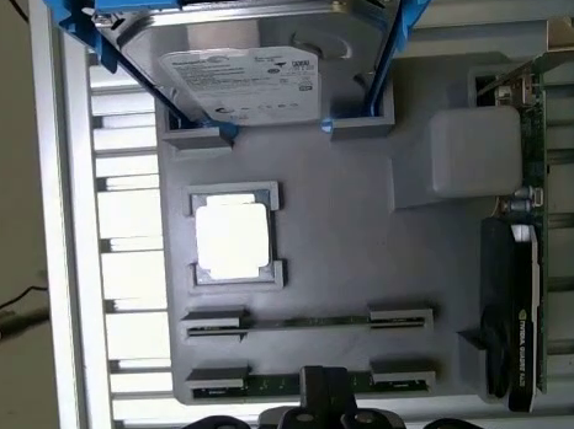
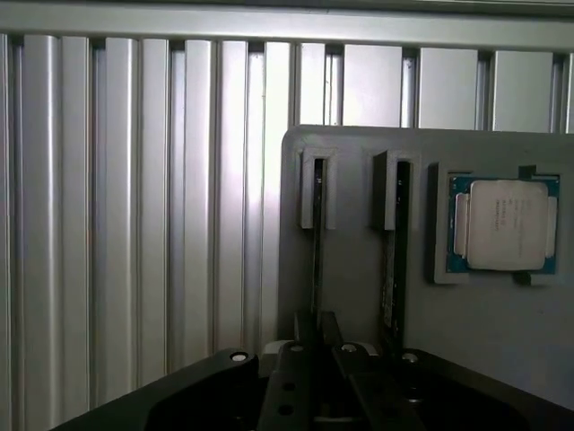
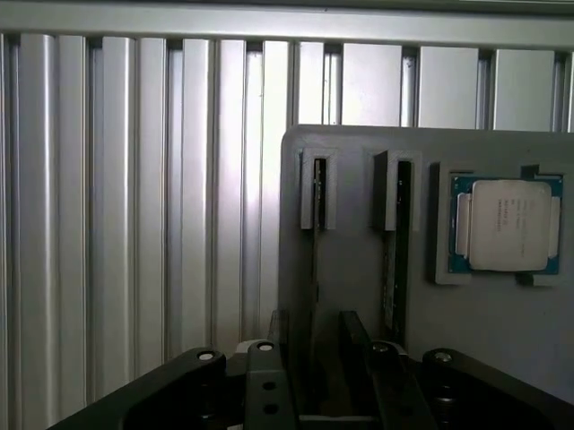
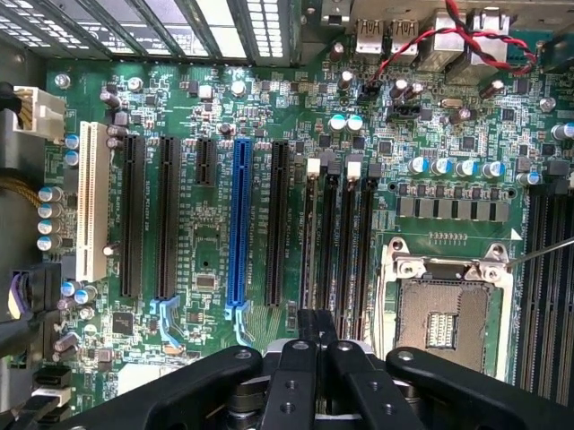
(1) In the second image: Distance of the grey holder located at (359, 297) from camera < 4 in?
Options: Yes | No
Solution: No
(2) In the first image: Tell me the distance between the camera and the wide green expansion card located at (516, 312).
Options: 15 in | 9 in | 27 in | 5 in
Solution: 9 in
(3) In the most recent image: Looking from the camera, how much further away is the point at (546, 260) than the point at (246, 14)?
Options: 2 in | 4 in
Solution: 2 in
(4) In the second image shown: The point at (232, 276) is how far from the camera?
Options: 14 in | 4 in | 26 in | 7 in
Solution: 7 in
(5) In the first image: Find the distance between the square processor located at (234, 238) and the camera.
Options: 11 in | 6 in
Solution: 11 in
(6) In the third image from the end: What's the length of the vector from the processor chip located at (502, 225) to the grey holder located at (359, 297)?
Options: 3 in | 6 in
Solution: 3 in
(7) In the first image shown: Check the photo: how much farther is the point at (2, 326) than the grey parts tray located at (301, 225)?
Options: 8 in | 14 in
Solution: 8 in
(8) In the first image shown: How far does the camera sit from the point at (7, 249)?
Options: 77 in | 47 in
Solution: 47 in
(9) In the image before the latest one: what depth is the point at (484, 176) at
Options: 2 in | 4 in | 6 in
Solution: 6 in
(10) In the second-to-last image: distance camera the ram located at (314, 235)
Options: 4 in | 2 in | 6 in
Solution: 6 in
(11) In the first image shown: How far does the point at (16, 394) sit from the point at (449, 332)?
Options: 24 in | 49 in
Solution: 49 in
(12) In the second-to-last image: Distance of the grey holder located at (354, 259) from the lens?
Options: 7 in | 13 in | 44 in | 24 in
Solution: 7 in
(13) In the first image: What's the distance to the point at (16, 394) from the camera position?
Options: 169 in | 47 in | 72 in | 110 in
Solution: 47 in
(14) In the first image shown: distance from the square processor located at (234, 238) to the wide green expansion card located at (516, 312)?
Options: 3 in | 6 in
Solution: 6 in
